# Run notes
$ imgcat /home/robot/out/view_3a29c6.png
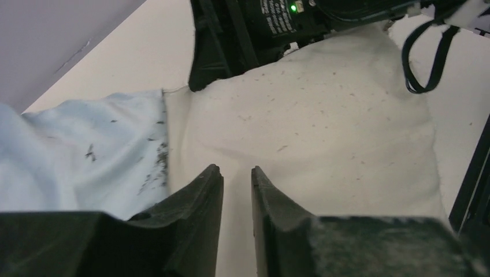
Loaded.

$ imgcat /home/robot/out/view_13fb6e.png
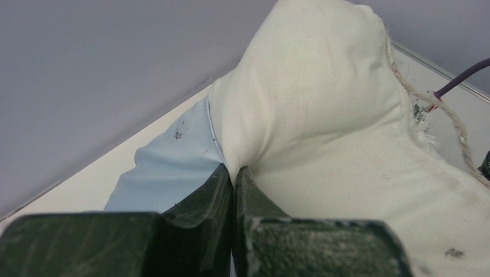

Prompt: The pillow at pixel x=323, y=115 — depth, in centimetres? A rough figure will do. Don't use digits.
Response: fifteen centimetres

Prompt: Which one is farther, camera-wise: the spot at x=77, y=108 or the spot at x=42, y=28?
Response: the spot at x=77, y=108

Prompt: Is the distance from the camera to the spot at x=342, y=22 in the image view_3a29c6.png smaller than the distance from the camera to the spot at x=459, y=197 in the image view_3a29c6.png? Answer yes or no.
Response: yes

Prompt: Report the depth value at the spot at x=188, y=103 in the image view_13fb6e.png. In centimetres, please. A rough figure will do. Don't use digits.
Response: seventy centimetres

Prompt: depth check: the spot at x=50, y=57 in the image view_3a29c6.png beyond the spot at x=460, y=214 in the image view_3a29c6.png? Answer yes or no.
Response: yes

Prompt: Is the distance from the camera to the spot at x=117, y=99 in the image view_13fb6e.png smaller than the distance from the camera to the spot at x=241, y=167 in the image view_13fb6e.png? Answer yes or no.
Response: no

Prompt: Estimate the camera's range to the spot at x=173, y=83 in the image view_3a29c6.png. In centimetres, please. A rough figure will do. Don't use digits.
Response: forty-seven centimetres

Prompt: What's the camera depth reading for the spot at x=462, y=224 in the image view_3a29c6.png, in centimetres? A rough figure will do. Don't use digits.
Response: thirty-three centimetres

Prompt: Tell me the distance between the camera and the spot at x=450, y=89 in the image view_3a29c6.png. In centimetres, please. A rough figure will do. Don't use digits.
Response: forty-two centimetres

